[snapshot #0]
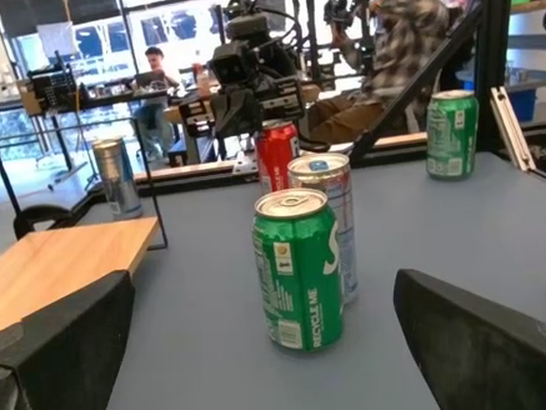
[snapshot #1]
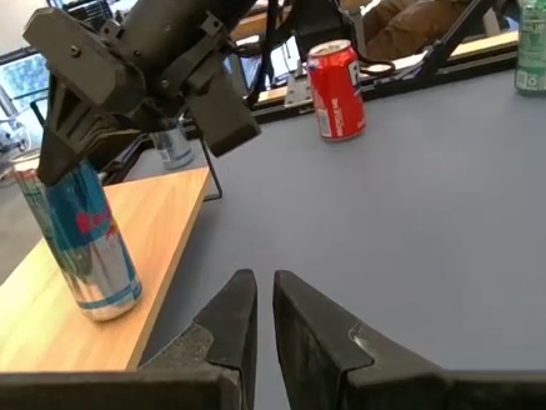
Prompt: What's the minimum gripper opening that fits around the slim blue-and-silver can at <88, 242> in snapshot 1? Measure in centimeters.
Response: 5cm

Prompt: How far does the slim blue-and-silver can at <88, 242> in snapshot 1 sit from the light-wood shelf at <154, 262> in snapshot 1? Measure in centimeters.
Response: 9cm

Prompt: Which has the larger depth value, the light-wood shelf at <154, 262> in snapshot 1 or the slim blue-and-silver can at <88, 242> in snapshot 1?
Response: The light-wood shelf

